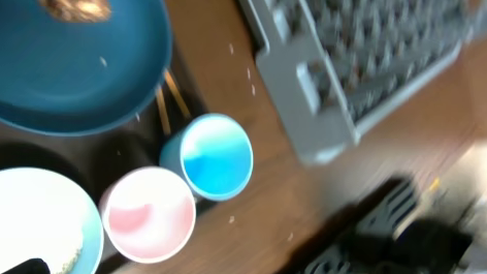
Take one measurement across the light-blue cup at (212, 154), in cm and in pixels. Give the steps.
True size ~ 8.0 cm
Edges: (182, 130), (247, 183)
Size in the image = sqrt((247 - 182)**2 + (183 - 130)**2) = 84 px
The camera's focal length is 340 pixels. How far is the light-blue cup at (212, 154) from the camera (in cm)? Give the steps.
Depth = focal length * true size / size in the image = 340 * 8.0 / 84 = 32.4 cm
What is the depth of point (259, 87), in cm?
45.3
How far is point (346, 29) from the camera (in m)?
0.527
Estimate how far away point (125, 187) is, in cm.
30.2
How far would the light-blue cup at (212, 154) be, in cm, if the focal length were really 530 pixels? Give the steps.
Depth = focal length * true size / size in the image = 530 * 8.0 / 84 = 50.5 cm
